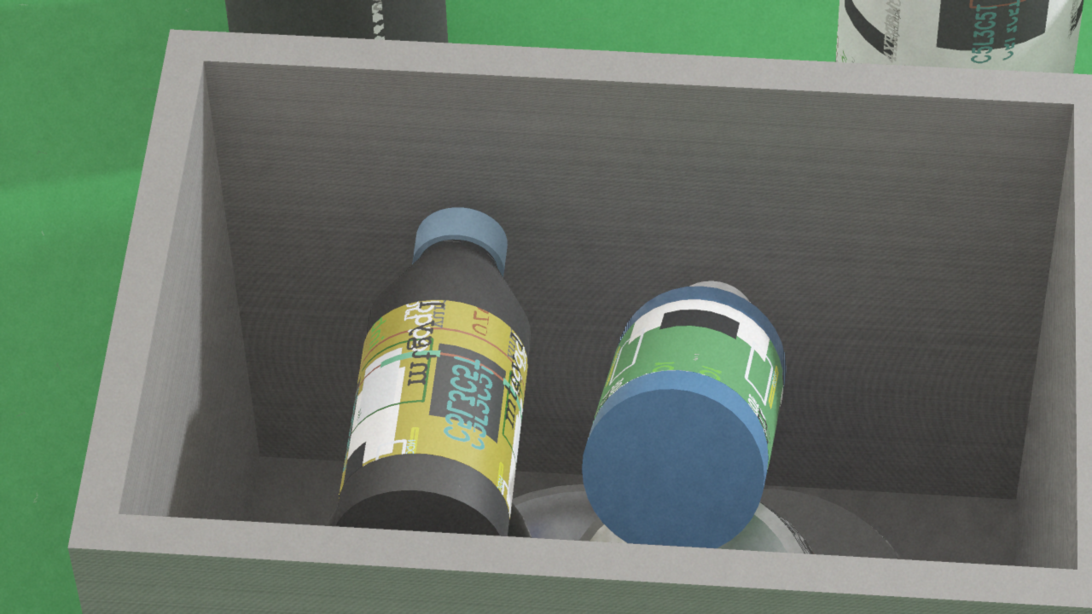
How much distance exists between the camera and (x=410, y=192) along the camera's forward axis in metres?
1.190

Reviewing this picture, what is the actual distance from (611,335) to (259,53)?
0.173 m

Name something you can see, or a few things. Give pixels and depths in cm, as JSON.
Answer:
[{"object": "bottle", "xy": [686, 419], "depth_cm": 108.8}]

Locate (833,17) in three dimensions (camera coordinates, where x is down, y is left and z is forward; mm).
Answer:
(-116, -115, 1449)

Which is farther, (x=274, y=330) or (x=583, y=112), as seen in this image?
(x=274, y=330)

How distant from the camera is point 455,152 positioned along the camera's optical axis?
117.2 centimetres

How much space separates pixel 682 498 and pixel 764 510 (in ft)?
0.197

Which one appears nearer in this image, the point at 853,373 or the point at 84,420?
the point at 853,373

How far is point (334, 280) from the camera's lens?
1.232 m

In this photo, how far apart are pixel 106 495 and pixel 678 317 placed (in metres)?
0.201

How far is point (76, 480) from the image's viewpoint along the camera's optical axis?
131.7 cm

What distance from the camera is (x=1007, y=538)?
129.0 centimetres

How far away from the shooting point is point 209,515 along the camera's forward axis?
3.964ft

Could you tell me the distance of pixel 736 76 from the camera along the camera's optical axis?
113.8 centimetres

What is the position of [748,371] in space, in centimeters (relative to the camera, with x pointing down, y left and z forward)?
(2.0, -6.3, 111.9)

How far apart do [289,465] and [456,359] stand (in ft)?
0.731

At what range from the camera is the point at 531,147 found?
1167 millimetres
